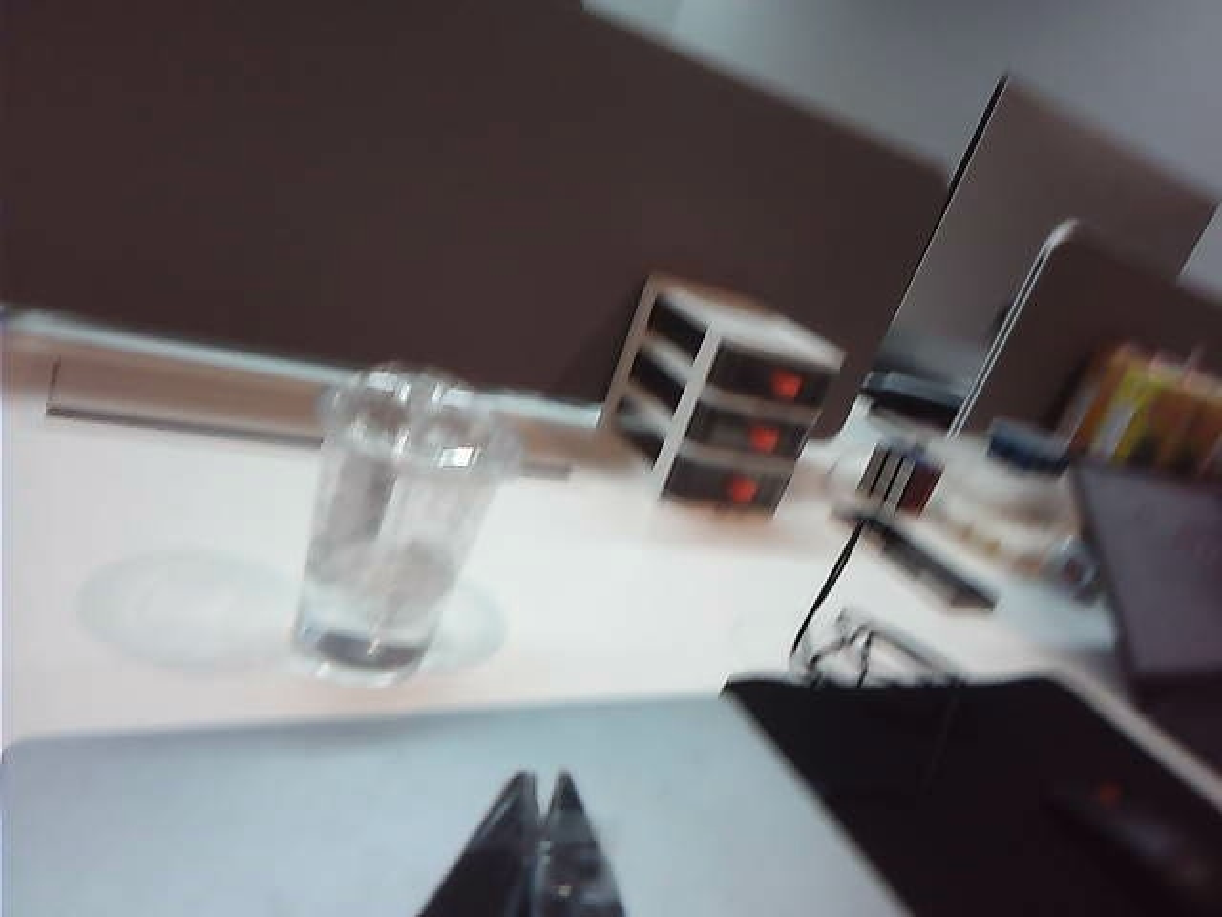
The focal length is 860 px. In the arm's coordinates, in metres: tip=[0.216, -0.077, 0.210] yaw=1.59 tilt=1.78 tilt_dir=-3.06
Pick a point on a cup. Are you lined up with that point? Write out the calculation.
Cup: at (417, 459)
Going straight down, the gripper lands: below the image
Gap right in the image: about -0.065 m
Gap up in the image: about 0.264 m
Image right, in the arm's axes = (cos(yaw), sin(yaw)) = (cos(1.59), sin(1.59)) = (-0.019, 1.000)
Image up, in the arm's axes = (-sin(yaw), cos(yaw)) = (-1.000, -0.019)
Move = gap right * image right + gap up * image up = -0.065 * (-0.019, 1.000) + 0.264 * (-1.000, -0.019) = (-0.263, -0.070) m
Target = tip + move = (0.216, -0.077) + (-0.263, -0.070) = (-0.047, -0.147) m
Length of the move = sqrt((-0.263)^2 + (-0.070)^2) = 0.272 m
Lined up (within 0.02 m)? 0.272 >= 0.02, so no
